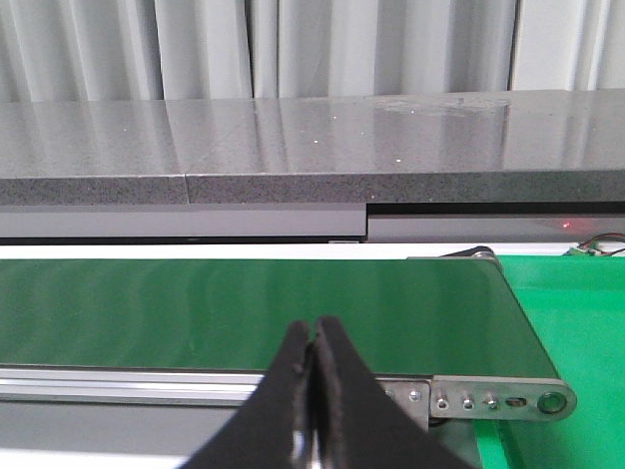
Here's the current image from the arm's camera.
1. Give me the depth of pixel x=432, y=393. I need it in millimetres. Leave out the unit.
294
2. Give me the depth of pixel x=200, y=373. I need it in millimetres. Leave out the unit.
309
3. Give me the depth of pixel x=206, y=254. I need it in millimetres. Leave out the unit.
611
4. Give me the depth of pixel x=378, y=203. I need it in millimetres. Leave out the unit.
595
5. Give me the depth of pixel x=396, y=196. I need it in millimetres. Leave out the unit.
587
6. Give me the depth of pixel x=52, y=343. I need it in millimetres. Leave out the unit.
340
